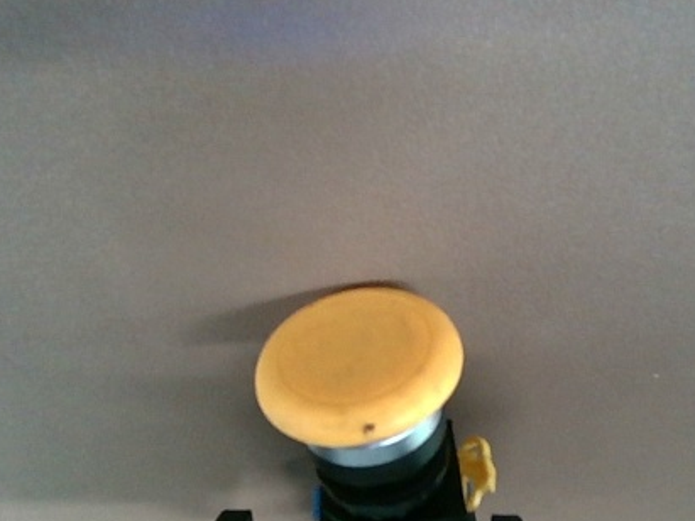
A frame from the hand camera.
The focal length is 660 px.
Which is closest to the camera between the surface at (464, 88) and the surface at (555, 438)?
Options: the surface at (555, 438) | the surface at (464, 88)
the surface at (464, 88)

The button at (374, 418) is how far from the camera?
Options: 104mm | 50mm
104mm

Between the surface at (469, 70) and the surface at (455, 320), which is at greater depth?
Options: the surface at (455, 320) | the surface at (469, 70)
the surface at (455, 320)

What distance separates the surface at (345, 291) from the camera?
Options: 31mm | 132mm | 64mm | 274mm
132mm

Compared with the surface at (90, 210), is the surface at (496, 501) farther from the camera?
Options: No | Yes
Yes

